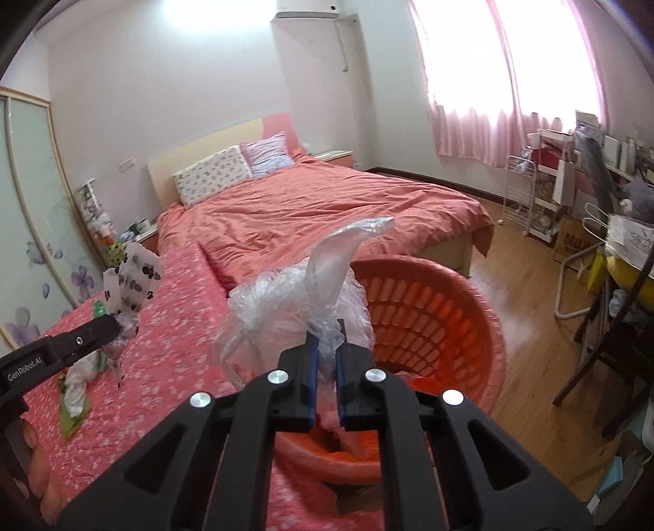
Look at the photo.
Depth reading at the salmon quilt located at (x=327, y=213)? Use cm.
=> 116.8 cm
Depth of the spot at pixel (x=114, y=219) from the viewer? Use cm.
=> 178.5 cm
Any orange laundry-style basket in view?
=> yep
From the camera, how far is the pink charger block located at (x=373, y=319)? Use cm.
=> not in frame
